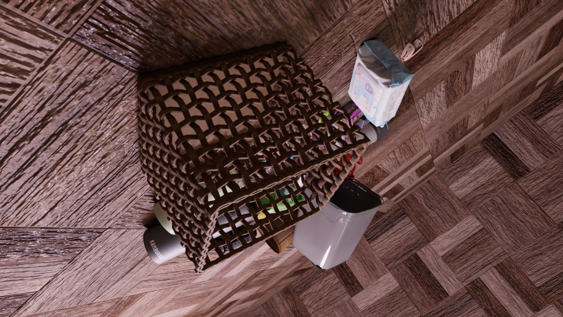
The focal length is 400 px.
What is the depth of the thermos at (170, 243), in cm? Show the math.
Edge pixels: (143, 240), (241, 243)
True span parallel to the image plane ≈ 21.3 cm
Span in the image = √((241 - 143)² + (243 - 240)²) = 98 px
Depth = focal length × true span / span in the image = 400 × 21.3 / 98 = 86.9 cm
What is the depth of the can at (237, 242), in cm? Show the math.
Edge pixels: (219, 247), (256, 230)
True span parallel to the image plane ≈ 12.5 cm
Span in the image = √((256 - 219)² + (247 - 230)²) = 41 px
Depth = focal length × true span / span in the image = 400 × 12.5 / 41 = 122.0 cm
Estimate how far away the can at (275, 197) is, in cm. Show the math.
Edge pixels: (258, 214), (302, 196)
True span parallel to the image plane ≈ 13.0 cm
Span in the image = √((302 - 258)² + (214 - 196)²) = 48 px
Depth = focal length × true span / span in the image = 400 × 13.0 / 48 = 108.3 cm
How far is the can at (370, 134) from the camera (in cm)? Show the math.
Edge pixels: (356, 135), (386, 134)
True span parallel to the image plane ≈ 8.2 cm
Span in the image = √((386 - 356)² + (135 - 134)²) = 30 px
Depth = focal length × true span / span in the image = 400 × 8.2 / 30 = 109.3 cm
